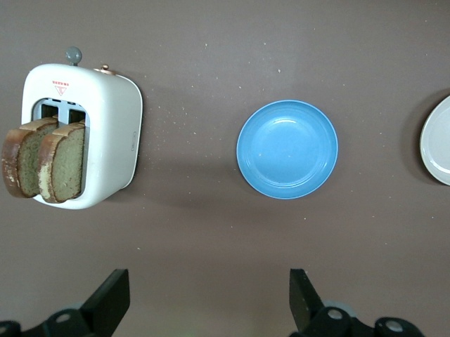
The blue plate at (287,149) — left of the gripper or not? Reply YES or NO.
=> NO.
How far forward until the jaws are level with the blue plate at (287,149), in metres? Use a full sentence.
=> The blue plate at (287,149) lies ahead of the gripper tips, along the gripper axis, by 0.397 metres.
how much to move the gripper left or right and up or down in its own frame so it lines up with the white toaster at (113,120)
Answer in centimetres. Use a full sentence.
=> To center the white toaster at (113,120) on the tool axis, the gripper moves 16.9 centimetres to the left and 11.9 centimetres up.
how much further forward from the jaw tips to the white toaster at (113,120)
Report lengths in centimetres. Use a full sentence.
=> Only counting the approach direction, the white toaster at (113,120) is forward of the fingertip plane by 27.2 centimetres.
